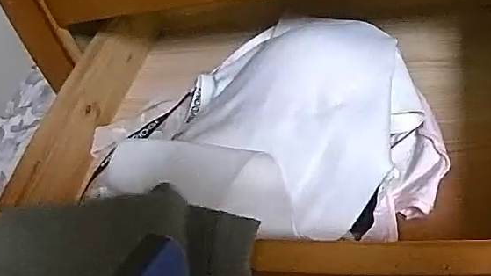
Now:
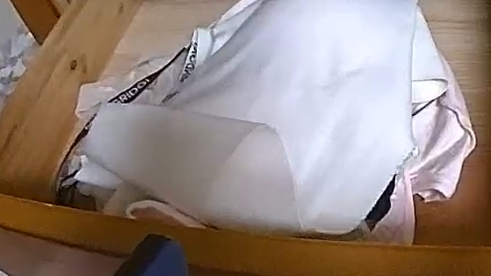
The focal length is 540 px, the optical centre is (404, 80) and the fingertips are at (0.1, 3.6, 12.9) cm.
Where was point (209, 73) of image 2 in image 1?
[213, 112]
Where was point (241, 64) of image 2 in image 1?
[241, 103]
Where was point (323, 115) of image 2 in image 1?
[314, 143]
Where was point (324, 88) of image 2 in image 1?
[314, 120]
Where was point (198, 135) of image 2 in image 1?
[205, 163]
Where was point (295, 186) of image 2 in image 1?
[291, 202]
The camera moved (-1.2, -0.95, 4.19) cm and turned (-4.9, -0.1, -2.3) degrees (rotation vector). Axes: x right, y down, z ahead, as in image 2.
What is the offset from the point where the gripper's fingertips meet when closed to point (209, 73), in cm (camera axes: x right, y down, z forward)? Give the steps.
Match in image 1: (213, 112)
Lens distortion: too large to triangulate
Estimated depth: about 29.9 cm
Right of the camera: about -11.3 cm
Down from the camera: about -0.4 cm
Offset = (right, down, depth) - fingertips = (-11.3, -0.4, 29.9) - (0.1, 3.6, 12.9) = (-11.4, -4.0, 17.0) cm
Is that point where the fingertips would close? no
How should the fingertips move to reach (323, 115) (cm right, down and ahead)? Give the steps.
Match in image 1: (314, 143)
Lens distortion: small
Corrected for the turn = (314, 143) rotated by (4.9, 0.1, 2.3) degrees = (314, 93)
Parallax in y = 93 - 115 = -22 px
Pixels from centre = 93 - 80 = 13 px
Depth = (focal length * move down - pixels from centre * move ahead) / parallax = (540 * (-0.95) - 13 * 4.19) / (-22) = (-513 - 54.47) / (-22) = -567.47 / (-22) = 25.8 cm
Right of the camera = (x - centre x) * depth / focal length = (323 - 404) * 25.8 / 540 = -3.9 cm
Down from the camera = (y - centre y) * depth / focal length = (115 - 80) * 25.8 / 540 = 1.7 cm
Offset = (right, down, depth) - fingertips = (-3.9, 1.7, 25.8) - (0.1, 3.6, 12.9) = (-4.0, -1.9, 12.9) cm
Is that point where the fingertips would close? no
